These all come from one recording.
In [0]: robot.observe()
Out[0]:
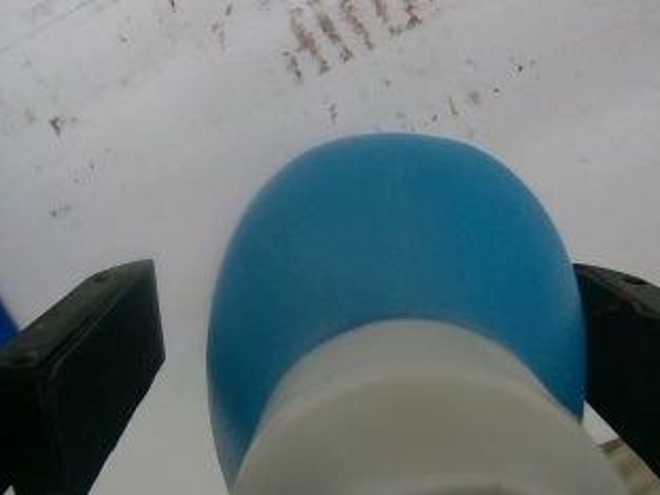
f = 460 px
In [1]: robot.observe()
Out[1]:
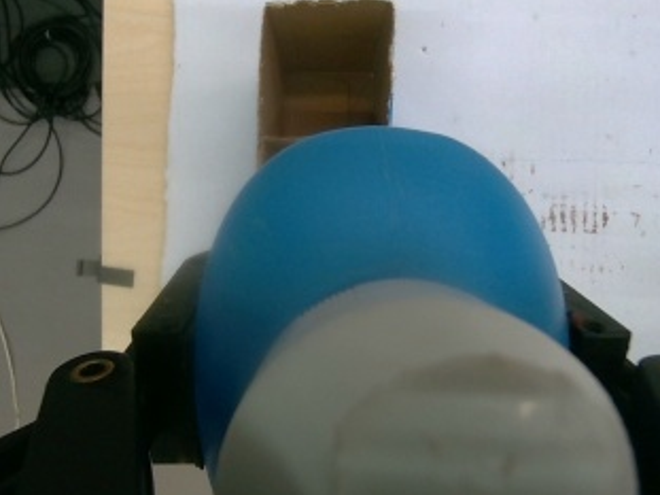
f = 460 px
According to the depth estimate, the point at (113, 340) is 56.6 cm from the camera.
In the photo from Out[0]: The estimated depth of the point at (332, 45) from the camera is 20.5 cm.
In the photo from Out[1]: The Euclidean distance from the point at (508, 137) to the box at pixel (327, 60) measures 21.0 cm.
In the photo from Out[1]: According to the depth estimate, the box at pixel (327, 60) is 46.3 cm from the camera.
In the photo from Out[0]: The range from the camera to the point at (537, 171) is 21.5 cm.
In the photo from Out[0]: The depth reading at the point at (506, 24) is 20.4 cm.
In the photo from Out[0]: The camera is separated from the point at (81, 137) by 21.3 cm.
